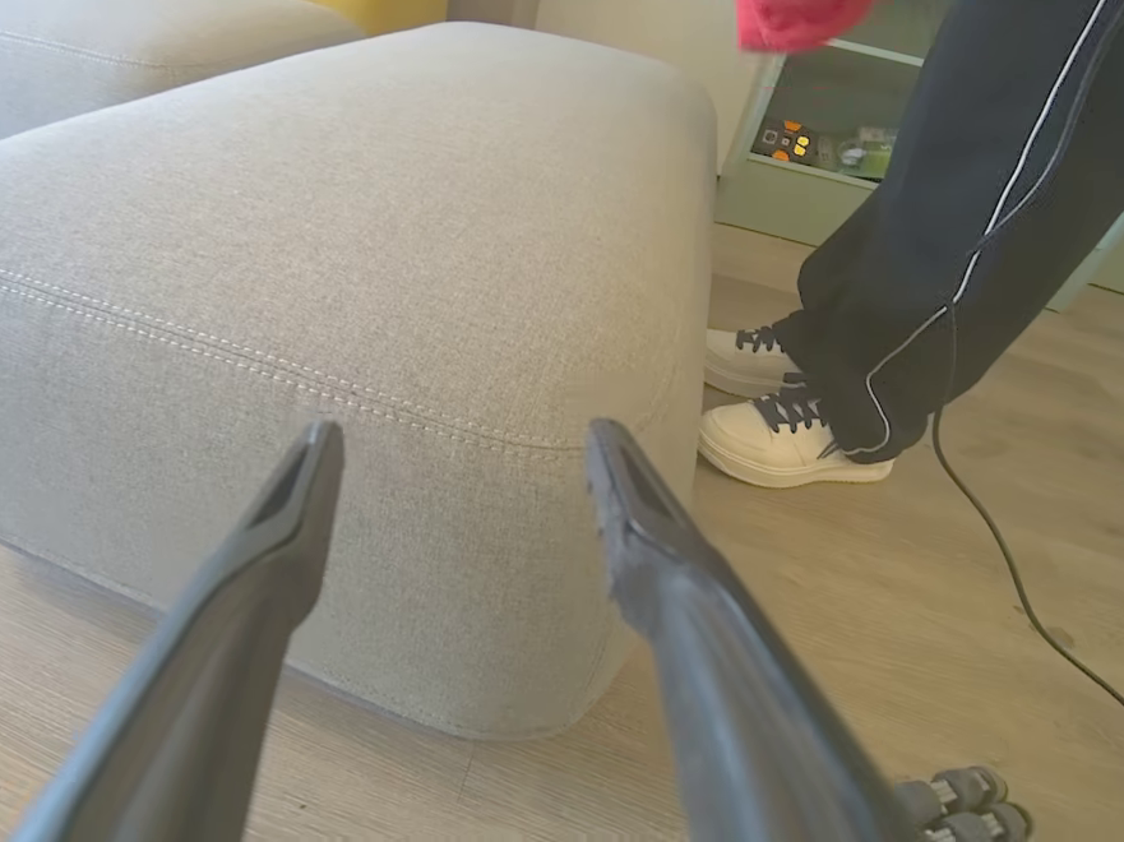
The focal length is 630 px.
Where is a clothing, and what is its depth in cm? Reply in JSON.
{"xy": [914, 259], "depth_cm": 64.1}
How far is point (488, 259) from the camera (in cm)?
37.5
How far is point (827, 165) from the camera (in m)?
1.430
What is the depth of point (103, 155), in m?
0.418
